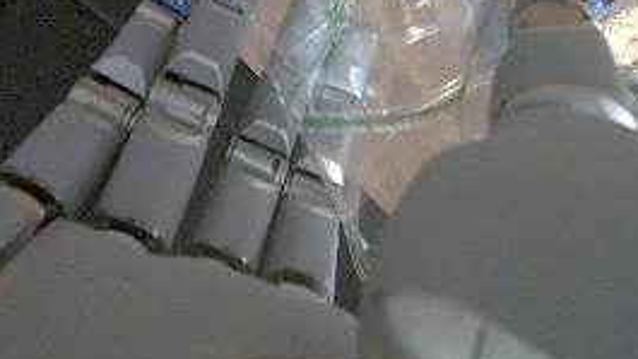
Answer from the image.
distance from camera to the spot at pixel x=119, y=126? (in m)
about 0.101 m
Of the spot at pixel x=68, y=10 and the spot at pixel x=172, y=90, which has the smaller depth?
the spot at pixel x=172, y=90
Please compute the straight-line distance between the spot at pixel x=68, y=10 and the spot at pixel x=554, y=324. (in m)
about 0.537 m
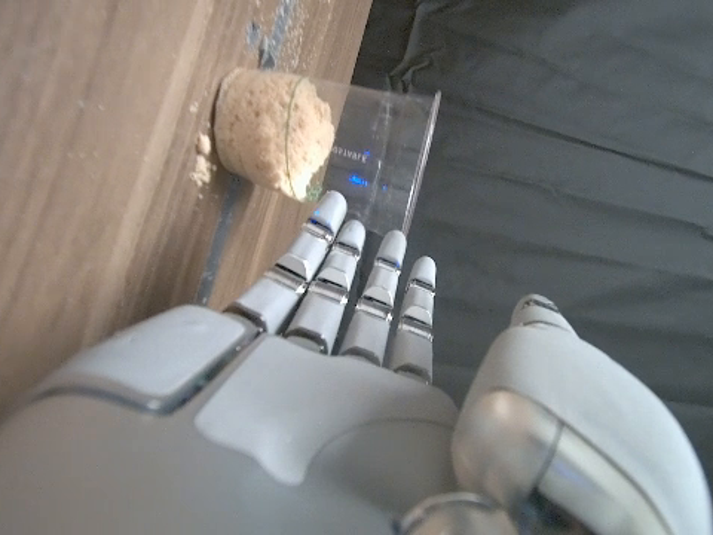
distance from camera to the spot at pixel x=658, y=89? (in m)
about 0.520 m
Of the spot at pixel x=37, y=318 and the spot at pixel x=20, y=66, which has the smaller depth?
the spot at pixel x=20, y=66
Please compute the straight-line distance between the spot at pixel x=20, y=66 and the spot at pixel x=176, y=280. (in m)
about 0.114 m
